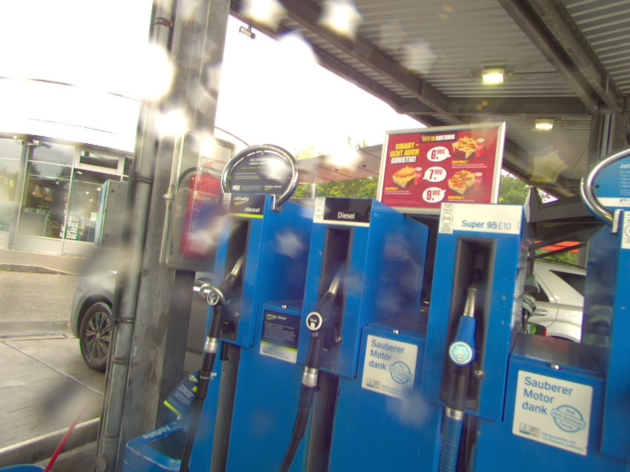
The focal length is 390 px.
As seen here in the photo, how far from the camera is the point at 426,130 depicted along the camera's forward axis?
3.97 feet

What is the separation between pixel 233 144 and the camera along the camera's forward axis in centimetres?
197

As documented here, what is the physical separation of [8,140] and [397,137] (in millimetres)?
16876

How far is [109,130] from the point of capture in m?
13.1

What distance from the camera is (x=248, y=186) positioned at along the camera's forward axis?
130 centimetres

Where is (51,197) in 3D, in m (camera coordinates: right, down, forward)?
(-12.02, -1.69, 17.84)

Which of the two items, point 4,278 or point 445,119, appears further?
point 4,278

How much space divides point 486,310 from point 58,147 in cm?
1597

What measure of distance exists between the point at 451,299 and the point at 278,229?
4.26 feet

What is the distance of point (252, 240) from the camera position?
4.82 feet

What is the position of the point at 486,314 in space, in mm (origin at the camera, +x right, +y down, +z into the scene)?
(967, 431, 2182)

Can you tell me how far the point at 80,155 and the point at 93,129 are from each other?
1.04 m

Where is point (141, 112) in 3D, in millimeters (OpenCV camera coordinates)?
(-962, -658, 2171)

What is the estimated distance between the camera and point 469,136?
4.02 feet

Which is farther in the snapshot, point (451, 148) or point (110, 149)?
point (110, 149)

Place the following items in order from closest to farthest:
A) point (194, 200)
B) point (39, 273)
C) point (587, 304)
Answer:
1. point (587, 304)
2. point (194, 200)
3. point (39, 273)

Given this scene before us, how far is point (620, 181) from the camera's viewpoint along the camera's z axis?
7.14 metres

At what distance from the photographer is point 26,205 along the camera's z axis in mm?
13158

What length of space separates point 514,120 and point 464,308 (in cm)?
127

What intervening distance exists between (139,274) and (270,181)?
268cm

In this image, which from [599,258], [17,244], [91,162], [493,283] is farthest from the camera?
[91,162]

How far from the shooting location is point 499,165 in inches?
45.9

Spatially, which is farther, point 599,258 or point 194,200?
point 194,200
